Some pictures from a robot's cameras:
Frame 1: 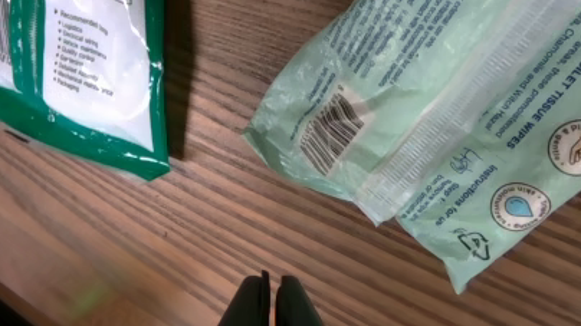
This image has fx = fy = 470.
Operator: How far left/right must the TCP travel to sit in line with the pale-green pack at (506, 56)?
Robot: 5.1 cm to the right.
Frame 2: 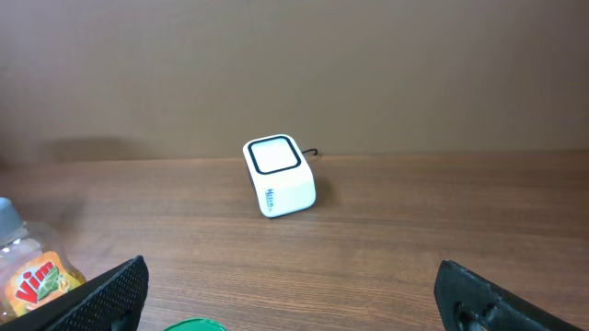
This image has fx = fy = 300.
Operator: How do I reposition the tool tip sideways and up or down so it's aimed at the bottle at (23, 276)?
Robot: 22.2 cm to the left / 11.4 cm down.
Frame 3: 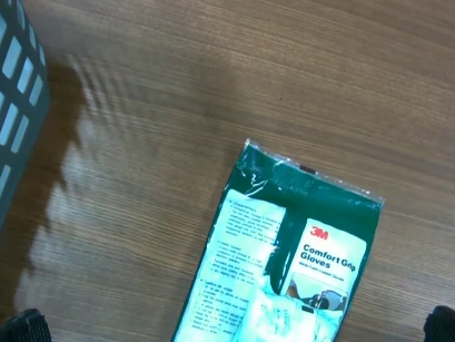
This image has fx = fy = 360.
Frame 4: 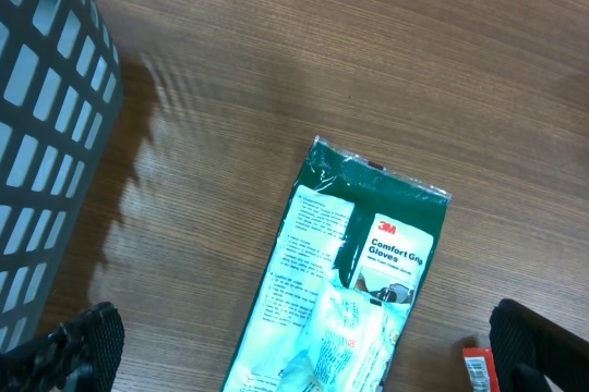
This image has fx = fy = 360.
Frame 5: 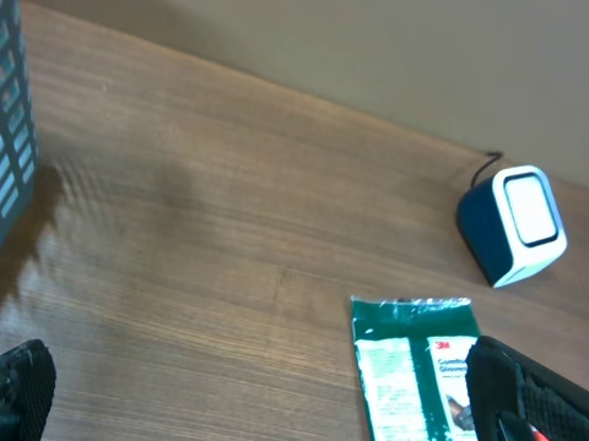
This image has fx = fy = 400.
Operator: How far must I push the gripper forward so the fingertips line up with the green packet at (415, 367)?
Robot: 21.1 cm.
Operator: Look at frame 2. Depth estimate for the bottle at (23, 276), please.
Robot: 24.4 cm.
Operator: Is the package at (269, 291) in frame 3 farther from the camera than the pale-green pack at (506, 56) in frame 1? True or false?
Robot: True.
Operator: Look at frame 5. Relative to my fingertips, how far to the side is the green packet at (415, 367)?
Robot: 14.9 cm to the right.
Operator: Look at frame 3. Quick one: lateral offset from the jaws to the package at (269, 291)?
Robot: 2.4 cm to the right.
